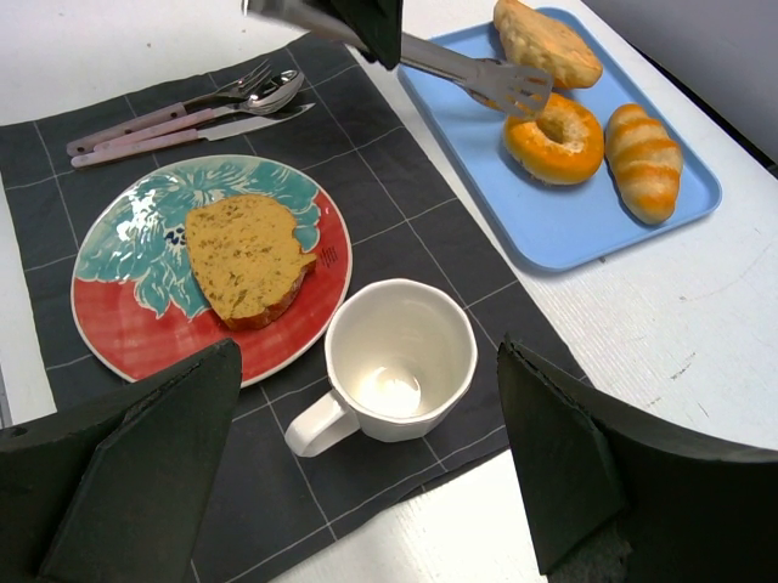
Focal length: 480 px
Q1. Is 0.5 m more than the distance from the fingertips to the dark placemat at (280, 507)?
Options: No | Yes
A1. Yes

